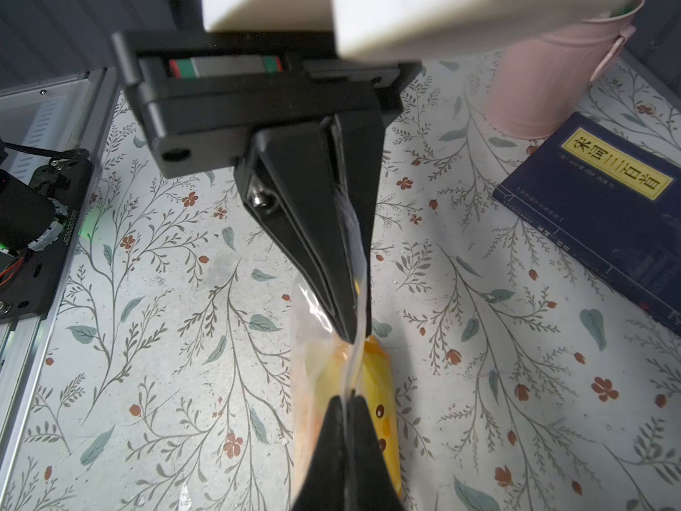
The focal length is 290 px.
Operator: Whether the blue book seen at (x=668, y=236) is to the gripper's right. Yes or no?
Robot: yes
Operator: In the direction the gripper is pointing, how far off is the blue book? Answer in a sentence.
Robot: In the gripper's forward direction, the gap from the tips to the blue book measures 16.0cm.
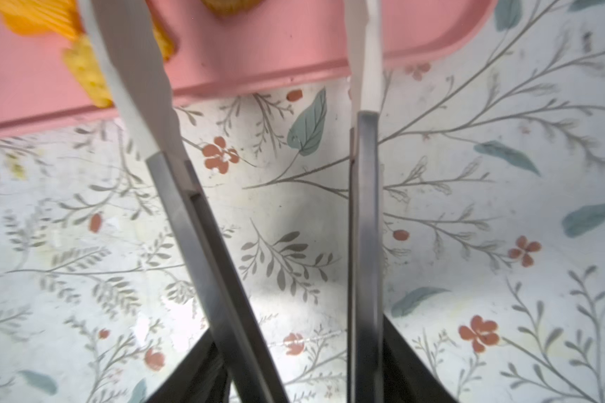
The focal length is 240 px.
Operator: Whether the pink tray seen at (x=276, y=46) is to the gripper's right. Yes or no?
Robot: no
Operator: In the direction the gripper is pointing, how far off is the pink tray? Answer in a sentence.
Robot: In the gripper's forward direction, the gap from the tips to the pink tray measures 7.2cm.
